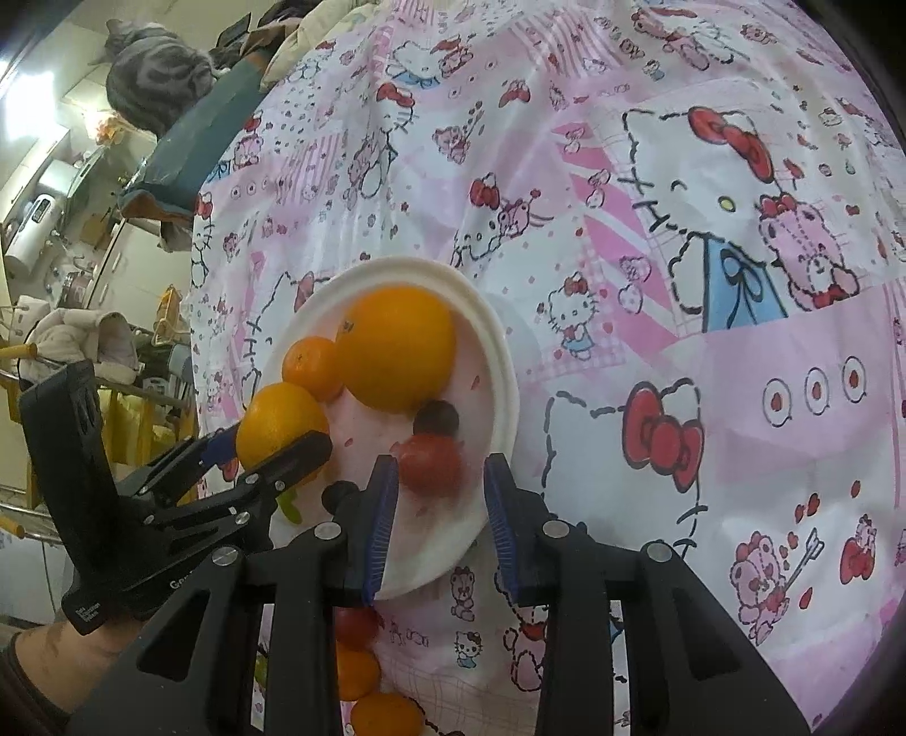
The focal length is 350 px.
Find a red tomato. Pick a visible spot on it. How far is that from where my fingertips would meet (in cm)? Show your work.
Where the fingertips would meet: at (442, 474), depth ≈ 12.9 cm
Red tomato: at (429, 458), depth ≈ 15.5 cm
Forward = object depth - fingertip depth = 15.5 - 12.9 = 2.6 cm
Right of the fingertips ≈ -0.6 cm
Down from the fingertips ≈ 0.0 cm
Straight-line distance = sqrt(forward^2 + right^2 + down^2) = sqrt(2.6^2 + (-0.6)^2 + 0.0^2) = 2.7 cm
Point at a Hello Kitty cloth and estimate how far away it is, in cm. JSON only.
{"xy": [671, 190], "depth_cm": 11.8}
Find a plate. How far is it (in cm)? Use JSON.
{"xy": [432, 530], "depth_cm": 16.1}
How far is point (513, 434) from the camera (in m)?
0.133
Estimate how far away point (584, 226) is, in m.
0.148
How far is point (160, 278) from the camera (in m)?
1.791
